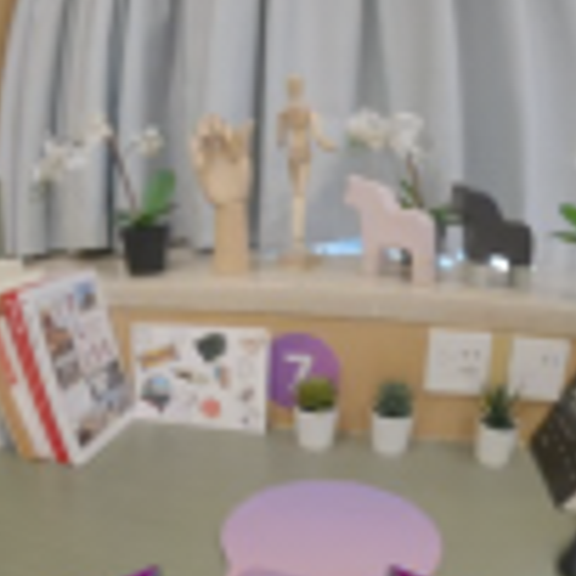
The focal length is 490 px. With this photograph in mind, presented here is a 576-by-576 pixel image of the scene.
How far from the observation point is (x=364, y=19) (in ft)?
3.25

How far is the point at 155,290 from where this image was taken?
2.335 feet

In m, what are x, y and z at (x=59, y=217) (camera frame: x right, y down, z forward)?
(-0.541, -0.190, 1.096)

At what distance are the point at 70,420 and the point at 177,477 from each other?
0.16 meters

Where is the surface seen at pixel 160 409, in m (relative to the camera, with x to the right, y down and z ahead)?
(-0.196, 0.183, 0.729)

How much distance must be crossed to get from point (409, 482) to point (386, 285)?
0.893 feet

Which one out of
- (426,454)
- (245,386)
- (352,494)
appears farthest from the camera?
(245,386)

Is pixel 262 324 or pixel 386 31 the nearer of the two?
pixel 262 324

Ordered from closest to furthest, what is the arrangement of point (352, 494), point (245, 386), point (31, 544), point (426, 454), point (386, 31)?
point (31, 544) → point (352, 494) → point (426, 454) → point (245, 386) → point (386, 31)

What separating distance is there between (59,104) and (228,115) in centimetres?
44.3

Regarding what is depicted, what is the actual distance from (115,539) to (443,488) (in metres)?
0.39

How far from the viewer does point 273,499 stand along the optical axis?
1.734ft

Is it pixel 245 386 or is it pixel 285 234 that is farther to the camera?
pixel 285 234

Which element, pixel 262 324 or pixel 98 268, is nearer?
pixel 262 324

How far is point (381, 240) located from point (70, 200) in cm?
66.1

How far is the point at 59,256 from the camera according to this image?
3.616 feet

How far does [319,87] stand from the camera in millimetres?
998

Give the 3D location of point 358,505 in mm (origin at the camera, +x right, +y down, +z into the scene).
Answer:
(83, 242, 518)

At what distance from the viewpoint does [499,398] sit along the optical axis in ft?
1.99

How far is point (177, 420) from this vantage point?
72.5 centimetres

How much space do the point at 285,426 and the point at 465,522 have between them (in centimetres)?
31.6

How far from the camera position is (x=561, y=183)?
0.94 metres

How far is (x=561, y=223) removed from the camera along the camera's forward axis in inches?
37.95
